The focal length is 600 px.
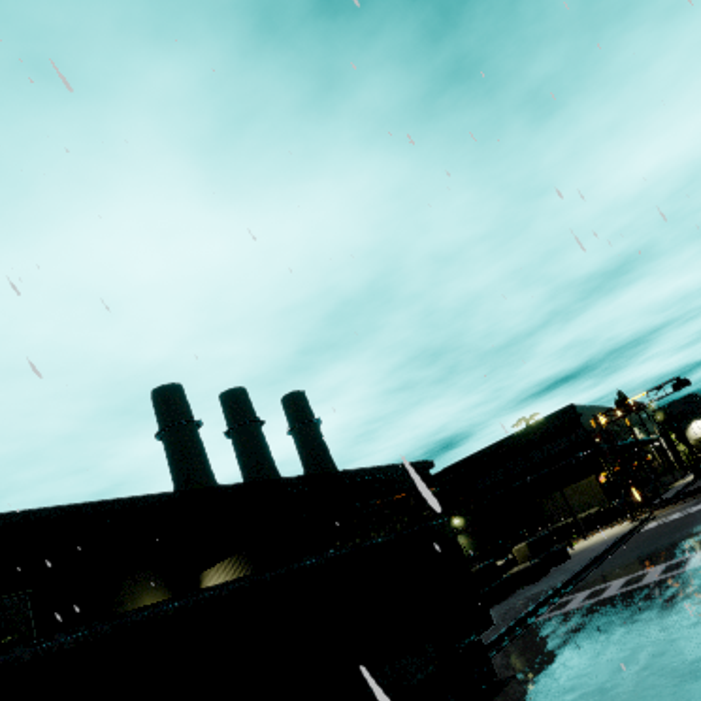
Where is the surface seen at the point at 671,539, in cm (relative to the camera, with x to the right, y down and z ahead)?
(1441, 851, 2573)

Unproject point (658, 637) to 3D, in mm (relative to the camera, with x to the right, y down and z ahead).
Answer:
(6443, 5996, 11918)

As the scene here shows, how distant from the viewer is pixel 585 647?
540 inches

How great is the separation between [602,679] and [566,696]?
0.76 m

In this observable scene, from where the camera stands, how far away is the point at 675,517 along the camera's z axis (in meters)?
34.9

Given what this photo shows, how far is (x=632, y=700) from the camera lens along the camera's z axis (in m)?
9.19

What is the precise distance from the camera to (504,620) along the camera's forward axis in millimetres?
21251

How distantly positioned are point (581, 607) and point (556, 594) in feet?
15.7

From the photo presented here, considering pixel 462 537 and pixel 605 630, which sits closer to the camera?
pixel 605 630

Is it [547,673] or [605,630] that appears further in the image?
[605,630]

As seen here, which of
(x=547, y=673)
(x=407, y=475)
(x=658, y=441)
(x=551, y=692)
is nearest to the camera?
(x=551, y=692)

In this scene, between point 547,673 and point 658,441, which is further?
point 658,441

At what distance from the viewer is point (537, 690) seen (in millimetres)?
11903

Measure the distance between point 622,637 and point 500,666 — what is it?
3.82 meters

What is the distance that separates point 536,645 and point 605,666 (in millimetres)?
5060

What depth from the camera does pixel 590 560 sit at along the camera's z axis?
1116 inches

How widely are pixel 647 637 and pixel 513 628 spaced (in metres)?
8.04

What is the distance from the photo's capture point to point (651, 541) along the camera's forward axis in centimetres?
2821

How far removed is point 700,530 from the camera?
24866 millimetres

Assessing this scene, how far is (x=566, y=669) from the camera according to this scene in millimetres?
12516

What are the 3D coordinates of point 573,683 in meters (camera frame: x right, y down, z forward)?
(4.46, 6.59, 11.37)

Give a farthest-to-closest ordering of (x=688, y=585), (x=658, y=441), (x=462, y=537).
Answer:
(x=658, y=441) → (x=462, y=537) → (x=688, y=585)

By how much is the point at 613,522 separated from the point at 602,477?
648 centimetres
